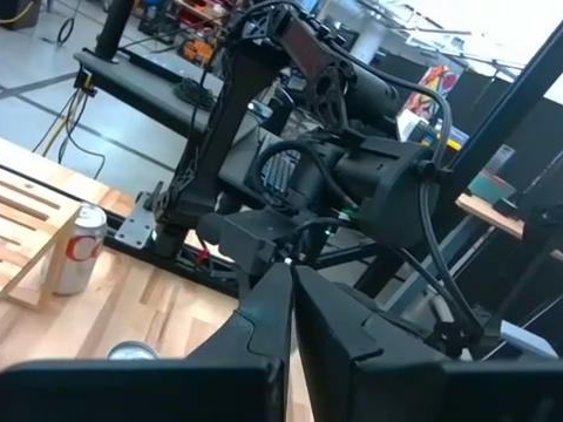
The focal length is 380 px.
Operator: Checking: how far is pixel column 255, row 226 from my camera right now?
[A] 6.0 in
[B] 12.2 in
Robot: B
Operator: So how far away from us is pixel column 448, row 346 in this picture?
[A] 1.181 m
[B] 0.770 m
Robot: B
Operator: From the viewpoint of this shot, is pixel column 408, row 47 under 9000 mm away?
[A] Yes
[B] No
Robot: A
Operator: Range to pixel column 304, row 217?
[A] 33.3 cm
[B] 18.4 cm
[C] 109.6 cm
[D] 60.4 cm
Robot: A
